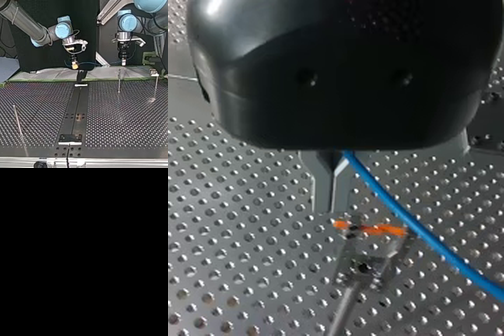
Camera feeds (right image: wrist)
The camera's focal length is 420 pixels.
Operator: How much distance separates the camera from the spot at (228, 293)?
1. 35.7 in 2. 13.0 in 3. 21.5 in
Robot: 2
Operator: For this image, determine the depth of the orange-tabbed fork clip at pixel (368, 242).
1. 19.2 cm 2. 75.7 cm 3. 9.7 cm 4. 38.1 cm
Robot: 4
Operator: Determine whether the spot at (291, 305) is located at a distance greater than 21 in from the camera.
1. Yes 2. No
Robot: 2
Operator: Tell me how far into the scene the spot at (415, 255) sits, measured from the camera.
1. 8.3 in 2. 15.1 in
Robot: 2
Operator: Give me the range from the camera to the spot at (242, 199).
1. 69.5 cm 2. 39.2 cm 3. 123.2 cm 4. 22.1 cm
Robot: 2
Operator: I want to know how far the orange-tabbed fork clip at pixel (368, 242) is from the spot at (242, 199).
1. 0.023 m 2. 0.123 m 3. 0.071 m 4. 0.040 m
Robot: 2
